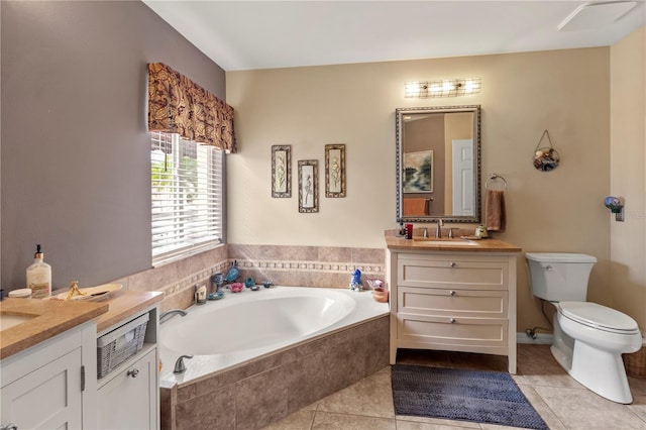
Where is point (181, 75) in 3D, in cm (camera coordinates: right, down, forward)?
(-102, -101, 212)

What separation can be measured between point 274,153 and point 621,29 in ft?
9.80

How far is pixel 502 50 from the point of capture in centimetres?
259

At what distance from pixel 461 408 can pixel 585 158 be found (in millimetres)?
2327

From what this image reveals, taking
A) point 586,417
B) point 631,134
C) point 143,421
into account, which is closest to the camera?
point 143,421

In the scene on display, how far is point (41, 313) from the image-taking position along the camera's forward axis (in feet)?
3.09

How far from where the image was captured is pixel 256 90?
2.95 m

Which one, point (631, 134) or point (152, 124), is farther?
point (631, 134)

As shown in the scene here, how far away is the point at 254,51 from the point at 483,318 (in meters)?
2.88

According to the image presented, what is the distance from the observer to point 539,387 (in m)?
2.05

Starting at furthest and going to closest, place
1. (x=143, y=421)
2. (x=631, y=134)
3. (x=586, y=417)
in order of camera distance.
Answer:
(x=631, y=134)
(x=586, y=417)
(x=143, y=421)

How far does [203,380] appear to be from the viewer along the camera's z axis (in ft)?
4.87

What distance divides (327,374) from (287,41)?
2.56 meters

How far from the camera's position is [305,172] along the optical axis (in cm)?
290

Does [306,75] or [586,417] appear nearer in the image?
[586,417]

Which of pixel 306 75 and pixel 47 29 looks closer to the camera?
pixel 47 29

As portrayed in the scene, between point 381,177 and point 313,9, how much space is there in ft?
4.76

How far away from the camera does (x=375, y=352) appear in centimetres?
224

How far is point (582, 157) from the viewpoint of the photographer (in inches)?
101

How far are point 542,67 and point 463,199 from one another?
133 centimetres

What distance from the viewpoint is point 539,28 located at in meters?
2.25

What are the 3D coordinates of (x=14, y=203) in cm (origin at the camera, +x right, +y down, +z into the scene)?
(-127, -5, 121)

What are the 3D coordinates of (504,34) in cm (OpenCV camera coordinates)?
(143, -142, 233)
